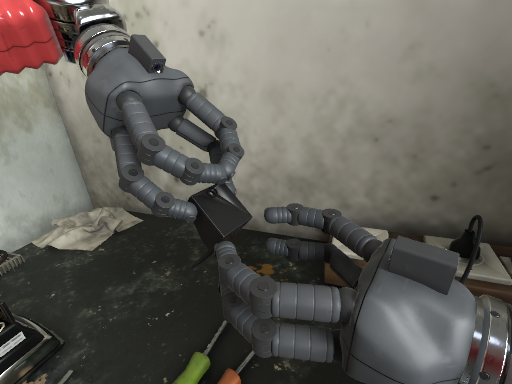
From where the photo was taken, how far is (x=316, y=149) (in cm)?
45.7

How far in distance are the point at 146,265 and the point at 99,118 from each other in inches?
13.15

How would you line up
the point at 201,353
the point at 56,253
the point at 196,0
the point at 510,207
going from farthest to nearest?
the point at 56,253, the point at 196,0, the point at 510,207, the point at 201,353

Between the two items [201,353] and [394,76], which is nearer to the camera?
[201,353]

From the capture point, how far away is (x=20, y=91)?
1.903ft

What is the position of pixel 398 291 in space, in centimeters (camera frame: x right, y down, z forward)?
(7.9, 5.5, 14.7)

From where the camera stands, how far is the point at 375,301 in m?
0.142

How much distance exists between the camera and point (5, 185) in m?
0.570

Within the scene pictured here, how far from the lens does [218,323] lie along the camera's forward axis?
0.361 m

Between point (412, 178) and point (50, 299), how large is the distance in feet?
1.995

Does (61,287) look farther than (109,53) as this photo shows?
Yes

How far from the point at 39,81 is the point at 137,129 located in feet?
2.034

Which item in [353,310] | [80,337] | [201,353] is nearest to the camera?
[353,310]

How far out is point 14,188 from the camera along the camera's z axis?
58.6cm

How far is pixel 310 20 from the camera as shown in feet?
1.263

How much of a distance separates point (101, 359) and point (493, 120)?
1.933 ft

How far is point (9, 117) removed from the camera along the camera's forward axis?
566mm

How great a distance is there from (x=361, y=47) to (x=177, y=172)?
0.331 m

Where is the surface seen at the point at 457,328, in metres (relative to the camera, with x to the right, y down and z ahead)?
(0.102, 0.069, 0.134)

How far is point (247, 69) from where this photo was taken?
447mm

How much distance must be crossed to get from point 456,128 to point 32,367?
2.044ft

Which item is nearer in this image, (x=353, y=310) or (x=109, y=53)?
(x=353, y=310)

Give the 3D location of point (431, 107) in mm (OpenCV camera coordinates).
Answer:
(247, -119, 373)
